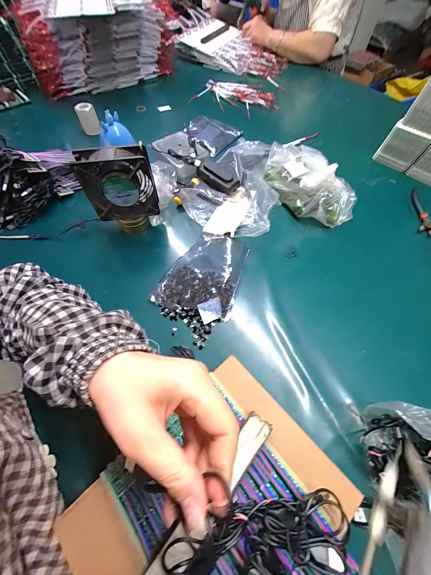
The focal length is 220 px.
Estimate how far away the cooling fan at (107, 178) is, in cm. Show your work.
Edges: (71, 169), (151, 169)
Actual size ≈ 15.0 cm
Apparent size = 151 − 71 = 80 px
Distance from the camera = focal length × actual size ÷ apparent size = 220 × 15.0 ÷ 80 = 41.2 cm
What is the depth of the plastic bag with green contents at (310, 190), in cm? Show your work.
Edges: (264, 168), (356, 200)
Actual size ≈ 21.8 cm
Apparent size = √((356 − 264)² + (200 − 168)²) = 97 px
Distance from the camera = focal length × actual size ÷ apparent size = 220 × 21.8 ÷ 97 = 49.4 cm
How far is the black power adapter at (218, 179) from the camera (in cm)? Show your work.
Edges: (198, 165), (235, 190)
Actual size ≈ 10.6 cm
Apparent size = √((235 − 198)² + (190 − 165)²) = 45 px
Distance from the camera = focal length × actual size ÷ apparent size = 220 × 10.6 ÷ 45 = 51.8 cm
